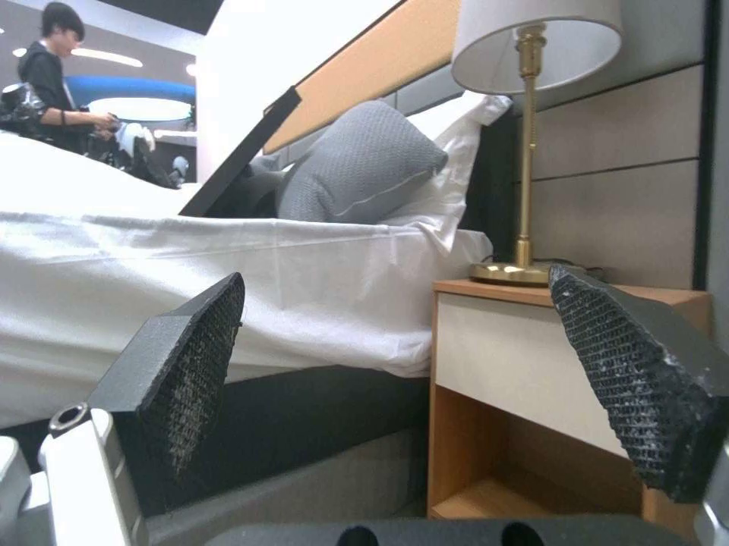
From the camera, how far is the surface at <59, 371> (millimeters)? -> approximately 405mm
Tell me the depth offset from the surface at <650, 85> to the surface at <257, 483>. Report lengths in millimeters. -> approximately -93mm
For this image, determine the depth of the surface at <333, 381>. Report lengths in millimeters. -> approximately 656mm
